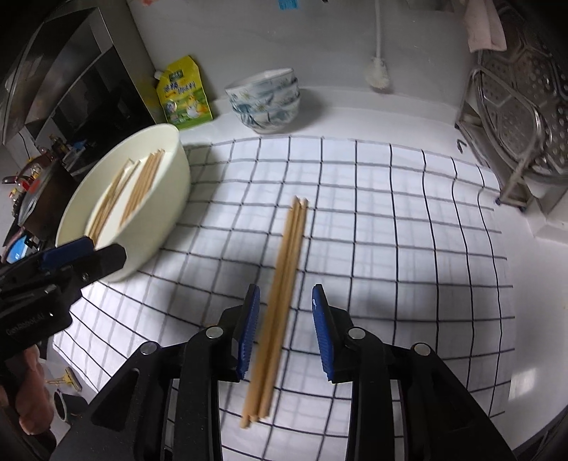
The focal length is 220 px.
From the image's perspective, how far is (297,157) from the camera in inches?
11.49

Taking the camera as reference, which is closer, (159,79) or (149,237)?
(149,237)

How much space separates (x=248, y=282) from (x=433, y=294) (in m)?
0.19

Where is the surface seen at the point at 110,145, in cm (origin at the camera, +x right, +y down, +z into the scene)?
(-52.5, -29.1, 44.8)

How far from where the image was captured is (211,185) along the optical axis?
11.90 inches

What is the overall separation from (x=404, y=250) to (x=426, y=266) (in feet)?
0.10

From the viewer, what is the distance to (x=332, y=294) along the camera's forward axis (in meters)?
0.20

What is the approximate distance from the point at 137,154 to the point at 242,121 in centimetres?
23.3

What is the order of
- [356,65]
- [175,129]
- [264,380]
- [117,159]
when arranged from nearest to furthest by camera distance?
[264,380] < [175,129] < [356,65] < [117,159]

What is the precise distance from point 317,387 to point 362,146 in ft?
0.93

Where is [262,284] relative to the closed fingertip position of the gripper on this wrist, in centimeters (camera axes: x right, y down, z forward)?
(-2.4, 0.7, 8.7)

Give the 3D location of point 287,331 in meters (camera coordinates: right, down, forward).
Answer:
(0.002, 0.083, 0.190)

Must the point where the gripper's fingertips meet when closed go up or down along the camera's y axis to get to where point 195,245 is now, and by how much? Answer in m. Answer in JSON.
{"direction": "up", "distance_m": 0.032}

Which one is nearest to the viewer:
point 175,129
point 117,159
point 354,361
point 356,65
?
point 354,361

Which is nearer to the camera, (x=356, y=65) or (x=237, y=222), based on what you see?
(x=237, y=222)

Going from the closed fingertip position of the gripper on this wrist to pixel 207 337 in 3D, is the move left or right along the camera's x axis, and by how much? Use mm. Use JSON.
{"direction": "left", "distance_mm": 31}

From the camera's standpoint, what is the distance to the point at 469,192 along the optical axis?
217 mm

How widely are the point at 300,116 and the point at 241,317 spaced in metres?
0.39

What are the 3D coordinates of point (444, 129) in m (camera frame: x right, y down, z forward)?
(0.322, -0.228, 0.308)

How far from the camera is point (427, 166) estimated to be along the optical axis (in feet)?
0.75

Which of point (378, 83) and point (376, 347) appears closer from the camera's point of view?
point (376, 347)

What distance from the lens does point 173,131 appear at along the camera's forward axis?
28.1 cm

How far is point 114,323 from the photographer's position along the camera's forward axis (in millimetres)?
215

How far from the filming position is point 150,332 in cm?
20.4

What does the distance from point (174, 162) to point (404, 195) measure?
11.45 inches

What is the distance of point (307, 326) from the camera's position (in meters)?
0.19

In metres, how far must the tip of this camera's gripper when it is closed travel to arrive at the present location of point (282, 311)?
0.07
